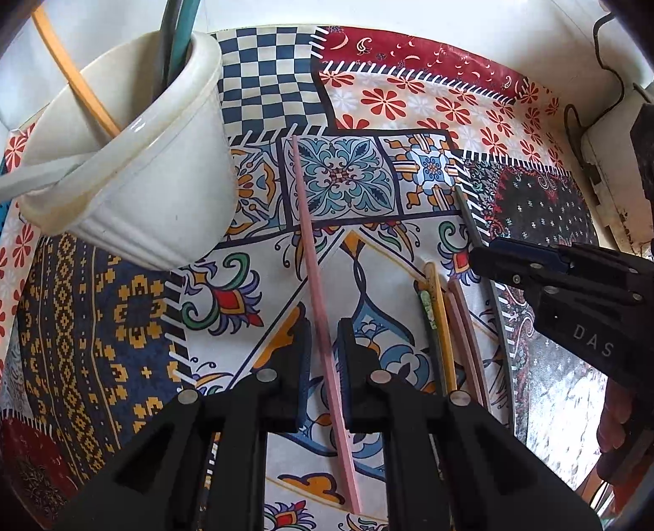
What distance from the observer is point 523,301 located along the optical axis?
154 millimetres

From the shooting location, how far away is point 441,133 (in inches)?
6.98

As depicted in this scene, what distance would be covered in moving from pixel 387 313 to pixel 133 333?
14.5cm

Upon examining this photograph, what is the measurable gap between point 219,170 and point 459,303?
0.149 m

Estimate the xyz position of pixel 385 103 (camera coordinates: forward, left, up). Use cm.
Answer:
(17.8, -4.8, 13.2)

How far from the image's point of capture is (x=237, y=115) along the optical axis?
152 millimetres

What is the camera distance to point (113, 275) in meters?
0.118

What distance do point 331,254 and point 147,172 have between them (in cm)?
10.2

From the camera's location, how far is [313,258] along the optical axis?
0.137 metres

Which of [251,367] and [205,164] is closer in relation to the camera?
[205,164]

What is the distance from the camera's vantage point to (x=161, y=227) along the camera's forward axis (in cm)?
8.1

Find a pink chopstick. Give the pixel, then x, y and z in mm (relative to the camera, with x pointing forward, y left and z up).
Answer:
[322,311], at (131, 2, -23)

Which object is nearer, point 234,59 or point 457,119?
point 234,59

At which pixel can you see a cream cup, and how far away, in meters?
[150, 168], 0.055 meters

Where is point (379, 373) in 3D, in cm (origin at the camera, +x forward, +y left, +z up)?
(8.0, -1.7, -3.6)

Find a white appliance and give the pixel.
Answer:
[611,168]

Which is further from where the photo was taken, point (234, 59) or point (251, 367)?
point (234, 59)

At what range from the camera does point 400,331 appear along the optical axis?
5.38 inches

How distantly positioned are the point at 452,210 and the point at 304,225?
0.102 meters

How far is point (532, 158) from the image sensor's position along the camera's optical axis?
0.203 metres
